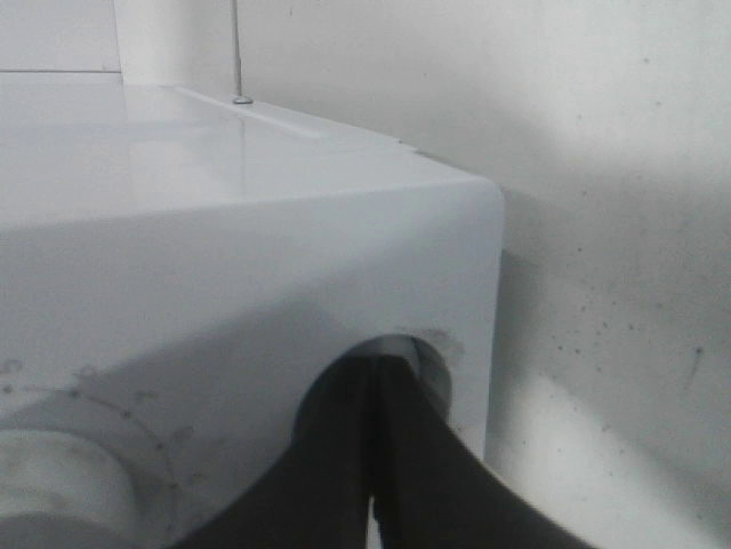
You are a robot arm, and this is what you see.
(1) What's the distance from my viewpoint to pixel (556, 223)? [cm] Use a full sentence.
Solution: Looking through the camera, pixel (556, 223) is about 12.1 centimeters away.
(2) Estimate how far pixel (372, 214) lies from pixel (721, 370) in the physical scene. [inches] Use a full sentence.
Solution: In the real scene, pixel (721, 370) and pixel (372, 214) are separated by 2.4 inches, point to point.
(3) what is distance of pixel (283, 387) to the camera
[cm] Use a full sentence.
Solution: From the lens, pixel (283, 387) is about 9.8 centimeters away.
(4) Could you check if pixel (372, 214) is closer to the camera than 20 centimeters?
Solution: Yes
